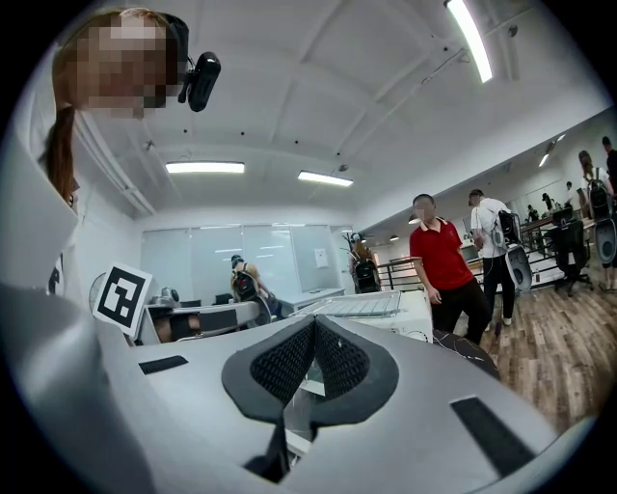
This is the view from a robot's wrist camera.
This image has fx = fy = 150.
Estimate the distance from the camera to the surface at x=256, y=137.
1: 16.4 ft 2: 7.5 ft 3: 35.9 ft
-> 2
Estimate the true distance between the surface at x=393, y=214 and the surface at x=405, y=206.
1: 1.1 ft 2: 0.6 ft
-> 1
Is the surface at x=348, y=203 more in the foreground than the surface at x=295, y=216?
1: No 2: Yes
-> 1
